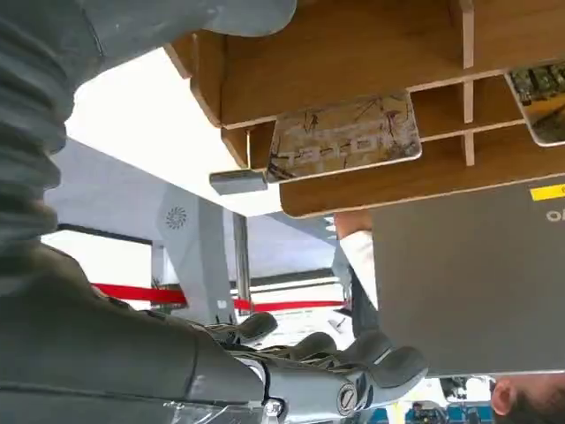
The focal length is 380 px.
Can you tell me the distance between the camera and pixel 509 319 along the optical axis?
0.28 m

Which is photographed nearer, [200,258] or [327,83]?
[327,83]

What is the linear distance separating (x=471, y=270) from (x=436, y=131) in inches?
7.65

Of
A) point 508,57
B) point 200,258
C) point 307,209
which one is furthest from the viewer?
point 200,258

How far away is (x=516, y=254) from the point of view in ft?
0.97

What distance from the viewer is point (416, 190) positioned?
17.9 cm

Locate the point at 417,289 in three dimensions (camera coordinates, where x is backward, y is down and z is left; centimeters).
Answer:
(-31.6, 6.6, -11.5)

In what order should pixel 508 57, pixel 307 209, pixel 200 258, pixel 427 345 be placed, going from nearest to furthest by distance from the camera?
pixel 508 57, pixel 307 209, pixel 427 345, pixel 200 258

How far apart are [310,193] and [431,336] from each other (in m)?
0.18

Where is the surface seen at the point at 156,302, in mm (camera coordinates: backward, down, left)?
(-1416, 326, 447)

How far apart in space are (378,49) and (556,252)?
0.802 ft

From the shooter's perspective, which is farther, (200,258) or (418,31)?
(200,258)

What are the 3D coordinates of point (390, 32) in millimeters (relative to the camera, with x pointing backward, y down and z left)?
(-151, -73, -44)

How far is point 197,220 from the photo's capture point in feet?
4.88

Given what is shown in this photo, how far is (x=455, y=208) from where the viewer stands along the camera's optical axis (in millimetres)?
338

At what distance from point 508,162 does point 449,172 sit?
0.03 metres

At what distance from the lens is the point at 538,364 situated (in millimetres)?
255

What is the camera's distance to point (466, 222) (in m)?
0.33

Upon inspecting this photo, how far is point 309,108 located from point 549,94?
0.09 metres

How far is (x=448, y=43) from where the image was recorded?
14.0 cm

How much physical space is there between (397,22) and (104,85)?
0.876ft

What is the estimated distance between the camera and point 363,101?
0.15 meters
